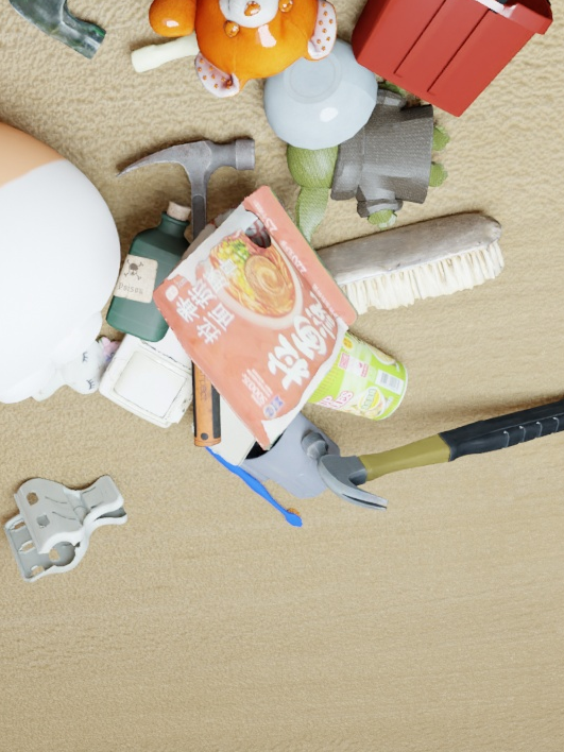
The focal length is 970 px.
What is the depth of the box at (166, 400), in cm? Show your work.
Endpoints: (110, 360), (254, 440)
Real span ~ 17.9 cm
Span in pixels = sqrt((254 - 110)**2 + (440 - 360)**2) = 165 px
Depth = focal length * real span / span in pixels = 970 * 17.9 / 165 = 105.2 cm
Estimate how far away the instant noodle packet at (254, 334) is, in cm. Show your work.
Endpoints: (199, 235), (318, 384)
Real span ~ 16.8 cm
Span in pixels = sqrt((318 - 199)**2 + (384 - 235)**2) = 191 px
Depth = focal length * real span / span in pixels = 970 * 16.8 / 191 = 85.3 cm
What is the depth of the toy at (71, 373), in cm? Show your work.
Endpoints: (38, 401), (115, 340)
Real span ~ 11.0 cm
Span in pixels = sqrt((115 - 38)**2 + (401 - 340)**2) = 98 px
Depth = focal length * real span / span in pixels = 970 * 11.0 / 98 = 108.9 cm
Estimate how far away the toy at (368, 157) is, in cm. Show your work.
Endpoints: (293, 218), (434, 118)
Real span ~ 16.4 cm
Span in pixels = sqrt((434 - 293)**2 + (218 - 118)**2) = 173 px
Depth = focal length * real span / span in pixels = 970 * 16.4 / 173 = 92.0 cm
